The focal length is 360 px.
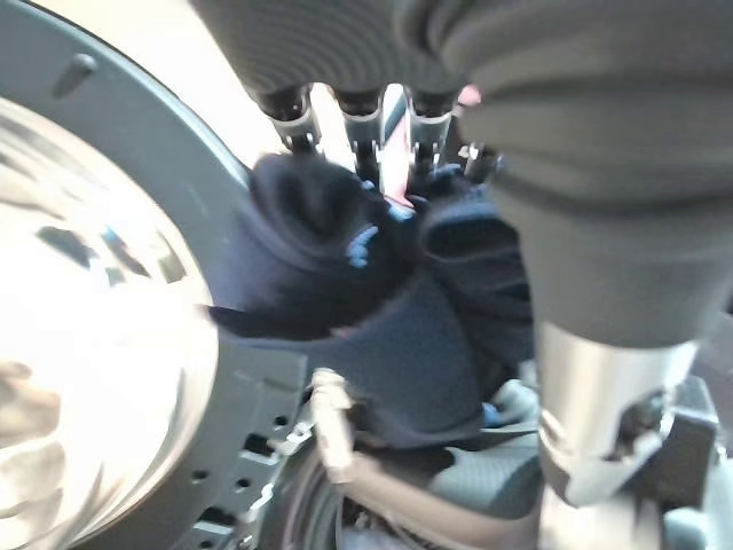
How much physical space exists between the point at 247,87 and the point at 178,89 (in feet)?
0.64

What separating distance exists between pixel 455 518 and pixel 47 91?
28.6 centimetres

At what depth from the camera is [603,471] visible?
6.6cm

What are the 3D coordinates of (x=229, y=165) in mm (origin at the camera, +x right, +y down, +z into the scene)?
(-90, -82, 226)

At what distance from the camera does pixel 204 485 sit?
0.26 m

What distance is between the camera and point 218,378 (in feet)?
0.82

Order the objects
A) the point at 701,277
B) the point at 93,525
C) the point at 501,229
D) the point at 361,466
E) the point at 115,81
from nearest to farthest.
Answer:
the point at 701,277, the point at 501,229, the point at 361,466, the point at 115,81, the point at 93,525

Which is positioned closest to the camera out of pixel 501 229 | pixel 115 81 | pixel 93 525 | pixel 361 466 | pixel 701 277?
pixel 701 277

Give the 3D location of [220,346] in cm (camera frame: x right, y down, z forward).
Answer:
(-10.4, 3.5, 24.6)

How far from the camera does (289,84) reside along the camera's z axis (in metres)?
0.06

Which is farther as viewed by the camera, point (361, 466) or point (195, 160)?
point (195, 160)

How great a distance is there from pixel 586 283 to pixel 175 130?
236 mm

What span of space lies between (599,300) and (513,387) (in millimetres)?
115

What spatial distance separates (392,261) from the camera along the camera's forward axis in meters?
0.12

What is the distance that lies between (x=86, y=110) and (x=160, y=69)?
4.8cm

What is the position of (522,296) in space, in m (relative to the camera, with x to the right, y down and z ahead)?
(0.050, 0.000, 0.120)

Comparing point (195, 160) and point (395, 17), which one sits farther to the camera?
point (195, 160)

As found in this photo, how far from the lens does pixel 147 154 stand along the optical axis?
0.690ft

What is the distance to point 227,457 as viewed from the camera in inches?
10.22

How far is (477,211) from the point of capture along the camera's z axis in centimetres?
9.6

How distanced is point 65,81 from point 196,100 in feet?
0.21

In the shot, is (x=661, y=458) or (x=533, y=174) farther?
(x=661, y=458)

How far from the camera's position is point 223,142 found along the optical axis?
9.01 inches
